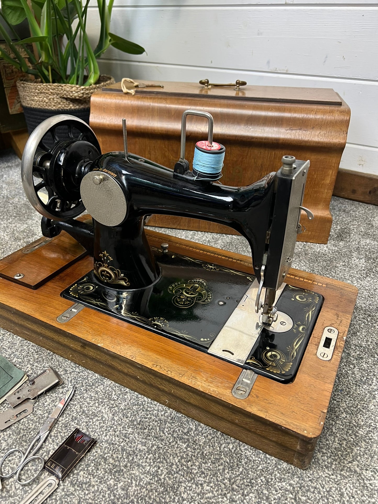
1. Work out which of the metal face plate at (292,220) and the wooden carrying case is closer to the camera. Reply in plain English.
The nearer to the camera, of the metal face plate at (292,220) and the wooden carrying case, is the metal face plate.
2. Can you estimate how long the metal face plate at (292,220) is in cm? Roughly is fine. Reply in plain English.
The estimated length of the metal face plate at (292,220) is 14 centimeters.
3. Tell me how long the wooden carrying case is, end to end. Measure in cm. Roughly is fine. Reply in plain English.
Tip to tip, the wooden carrying case measures about 44 centimeters.
